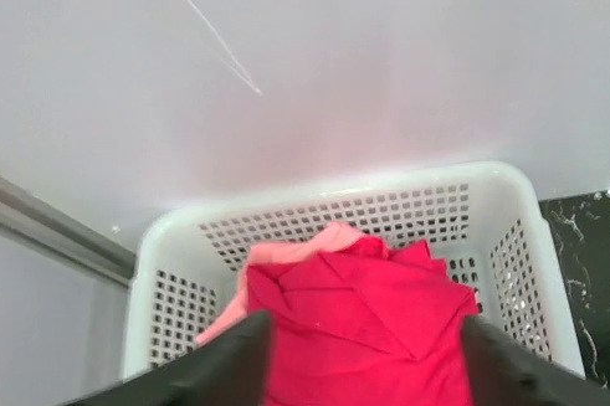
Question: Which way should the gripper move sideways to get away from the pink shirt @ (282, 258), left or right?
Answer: right

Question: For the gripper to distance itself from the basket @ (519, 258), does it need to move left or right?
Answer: left

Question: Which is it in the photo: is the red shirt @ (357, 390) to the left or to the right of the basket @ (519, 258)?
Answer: left

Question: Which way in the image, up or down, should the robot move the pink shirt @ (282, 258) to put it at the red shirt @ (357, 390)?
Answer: down

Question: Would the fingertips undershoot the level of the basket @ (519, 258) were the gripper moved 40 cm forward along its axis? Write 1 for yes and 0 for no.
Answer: 0

